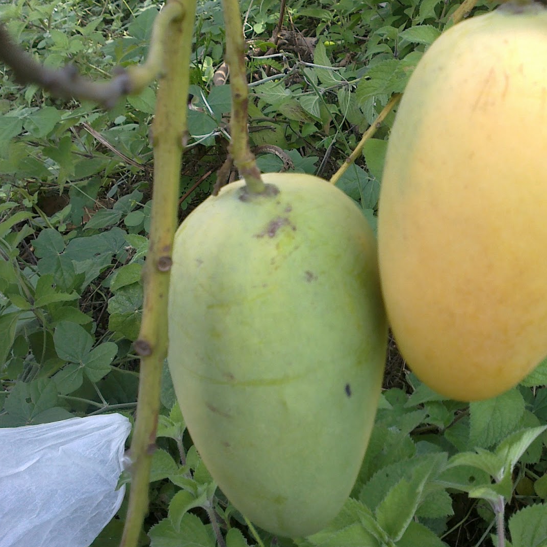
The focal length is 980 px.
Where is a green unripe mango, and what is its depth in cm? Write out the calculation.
Location: (278, 347)
Edges: (270, 173), (288, 536)
Size in the image = √((288 − 270)² + (536 − 173)²) = 363 px
True size ≈ 12.1 cm
Distance from the camera = focal length × true size / size in the image = 980 × 12.1 / 363 = 32.7 cm
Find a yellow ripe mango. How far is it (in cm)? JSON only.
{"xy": [518, 193], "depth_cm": 28.6}
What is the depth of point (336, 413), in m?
0.328
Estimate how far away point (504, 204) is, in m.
0.288
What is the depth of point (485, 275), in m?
0.295
